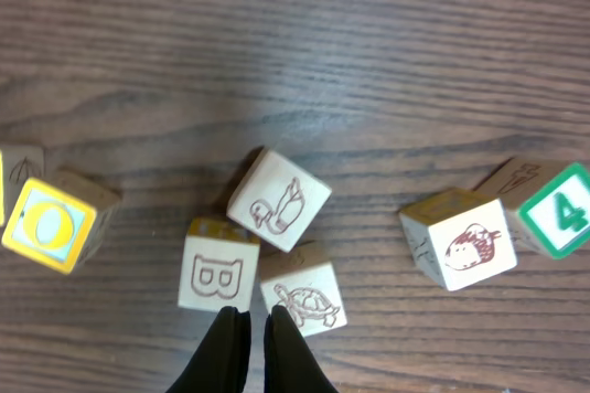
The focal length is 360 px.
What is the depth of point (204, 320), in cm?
17.9
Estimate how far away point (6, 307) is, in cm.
17.7
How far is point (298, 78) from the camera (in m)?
0.159
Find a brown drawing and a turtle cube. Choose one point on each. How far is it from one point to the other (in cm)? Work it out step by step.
Brown drawing: pixel (279, 219), depth: about 14.1 cm
Turtle cube: pixel (299, 280), depth: about 14.4 cm
Difference in the image plane: about 2.6 cm
Depth difference = 14.4 - 14.1 = 0.3 cm
Total distance = sqrt(difference in the image plane^2 + depth difference^2) = sqrt(2.6^2 + 0.3^2) = 2.6 cm
